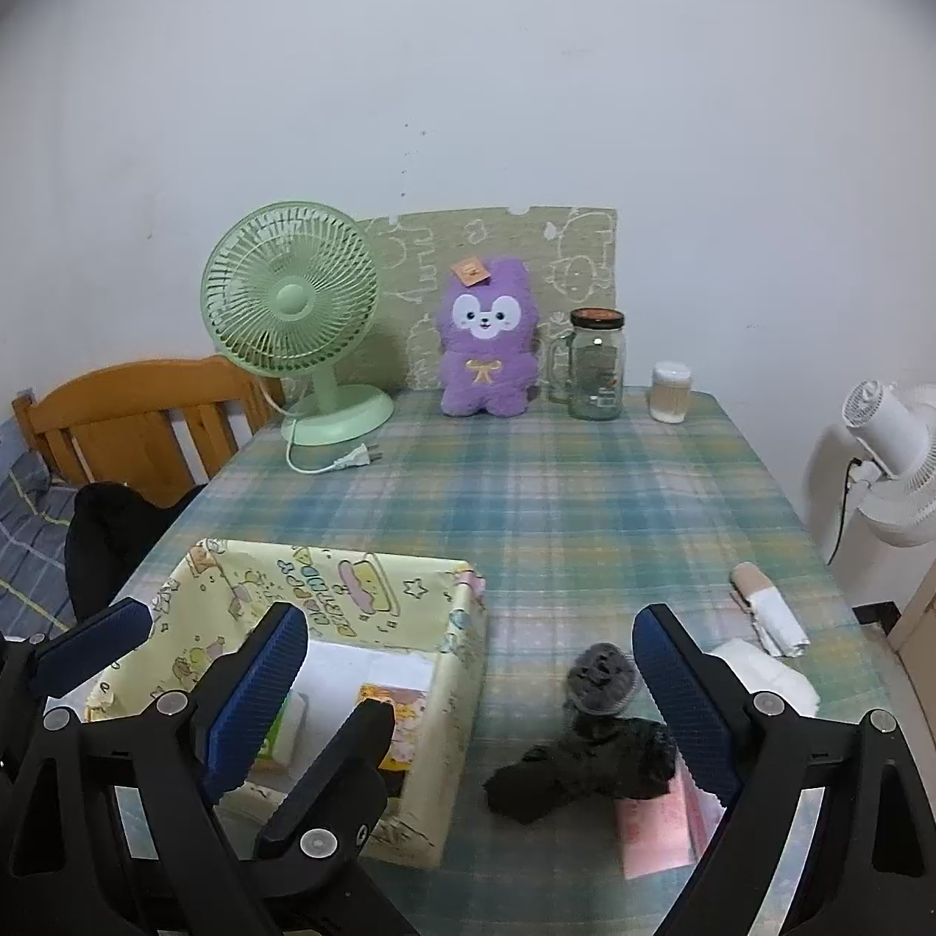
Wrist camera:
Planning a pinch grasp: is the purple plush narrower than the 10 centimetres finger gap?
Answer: no
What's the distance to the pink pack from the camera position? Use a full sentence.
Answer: The distance between the lens and the pink pack is 17.7 centimetres.
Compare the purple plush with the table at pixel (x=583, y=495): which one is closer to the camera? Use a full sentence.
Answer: Looking at the purple plush and the table, what sits nearer the lens is the table.
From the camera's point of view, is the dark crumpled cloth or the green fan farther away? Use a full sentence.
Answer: Of the green fan and the dark crumpled cloth, the more distant from the viewpoint is the green fan.
